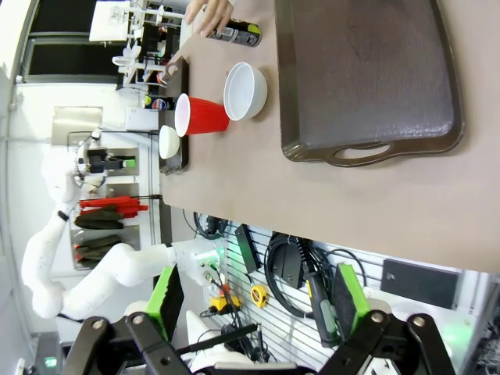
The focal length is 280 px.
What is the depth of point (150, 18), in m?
3.031
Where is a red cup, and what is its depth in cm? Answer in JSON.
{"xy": [198, 116], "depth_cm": 59.6}
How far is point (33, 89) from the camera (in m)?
3.476
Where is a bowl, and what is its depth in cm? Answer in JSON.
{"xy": [169, 141], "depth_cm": 89.5}
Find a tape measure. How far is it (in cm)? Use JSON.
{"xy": [259, 294], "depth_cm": 81.1}
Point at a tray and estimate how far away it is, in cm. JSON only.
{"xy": [369, 81], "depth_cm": 32.9}
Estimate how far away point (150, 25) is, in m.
3.151
